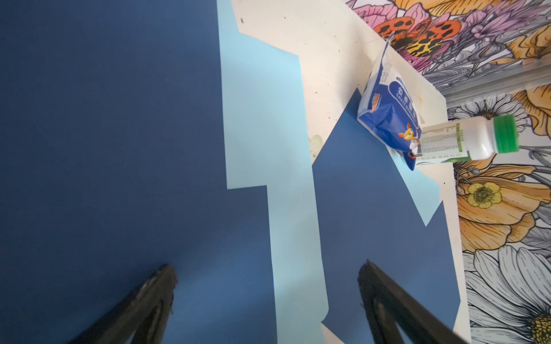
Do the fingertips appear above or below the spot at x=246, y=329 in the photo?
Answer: Above.
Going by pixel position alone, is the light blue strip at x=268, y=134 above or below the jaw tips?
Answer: Above.
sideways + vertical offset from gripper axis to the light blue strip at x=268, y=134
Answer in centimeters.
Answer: 0.1 cm left / 4.4 cm up.
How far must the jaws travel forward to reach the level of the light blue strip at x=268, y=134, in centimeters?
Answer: 7.4 cm forward.
